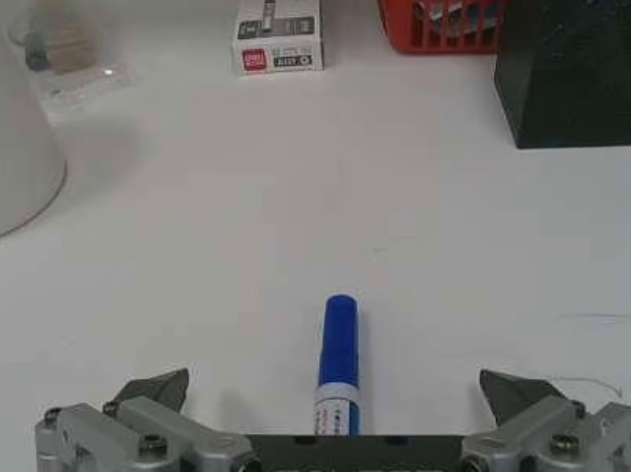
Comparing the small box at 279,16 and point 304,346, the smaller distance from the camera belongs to point 304,346.
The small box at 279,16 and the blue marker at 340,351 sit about 26.9 cm from each other.
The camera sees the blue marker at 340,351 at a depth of 22.4 cm.
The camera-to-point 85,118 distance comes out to 38.1 cm.
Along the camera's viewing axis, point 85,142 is 36.2 cm out.
